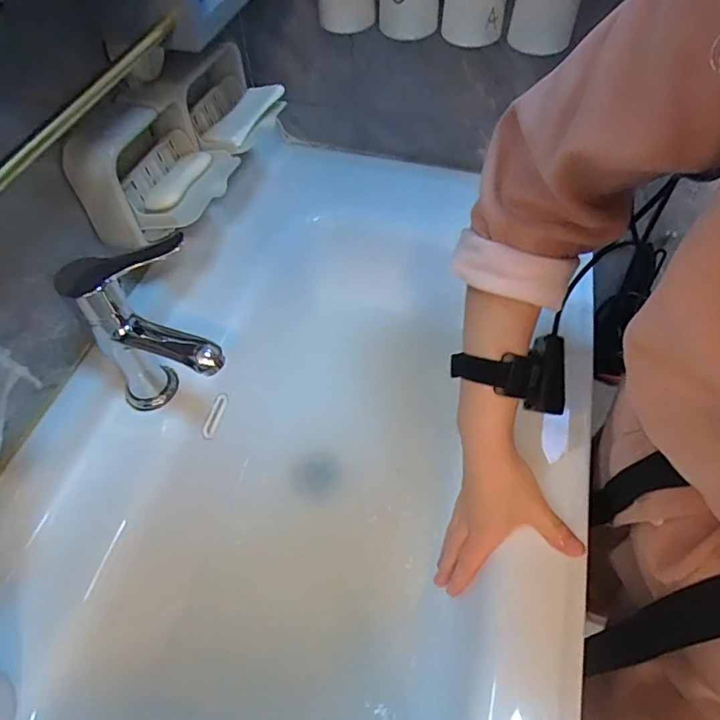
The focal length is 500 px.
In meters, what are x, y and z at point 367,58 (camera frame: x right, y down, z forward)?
(0.010, -0.380, 0.636)

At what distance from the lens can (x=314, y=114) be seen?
0.725 m

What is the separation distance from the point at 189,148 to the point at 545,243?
0.377 m

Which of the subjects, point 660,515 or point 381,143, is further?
point 381,143

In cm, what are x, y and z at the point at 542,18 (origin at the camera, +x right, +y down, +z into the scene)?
(17.9, -33.5, 49.5)

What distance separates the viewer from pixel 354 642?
499mm

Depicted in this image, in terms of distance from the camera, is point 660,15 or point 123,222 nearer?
point 660,15

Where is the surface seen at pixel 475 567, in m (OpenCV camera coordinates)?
(0.104, 0.186, 0.454)

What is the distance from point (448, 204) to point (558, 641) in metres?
0.555

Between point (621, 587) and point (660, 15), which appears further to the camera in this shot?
point (621, 587)

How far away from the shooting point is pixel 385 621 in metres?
0.512

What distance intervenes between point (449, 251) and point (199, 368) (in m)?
0.453

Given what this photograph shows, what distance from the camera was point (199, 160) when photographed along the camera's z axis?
1.677ft

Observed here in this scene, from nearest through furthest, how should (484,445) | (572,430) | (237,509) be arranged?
(484,445) → (572,430) → (237,509)

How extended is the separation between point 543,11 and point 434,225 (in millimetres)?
289

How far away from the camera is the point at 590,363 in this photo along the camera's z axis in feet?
1.757

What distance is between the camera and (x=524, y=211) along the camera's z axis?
14.24 inches

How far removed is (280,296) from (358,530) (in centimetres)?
31.6

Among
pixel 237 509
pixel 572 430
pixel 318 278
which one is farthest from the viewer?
pixel 318 278

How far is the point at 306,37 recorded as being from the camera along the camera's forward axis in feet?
2.171

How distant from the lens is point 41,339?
44.6cm

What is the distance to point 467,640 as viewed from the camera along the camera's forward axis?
0.443 m

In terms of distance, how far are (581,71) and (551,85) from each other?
0.088 ft
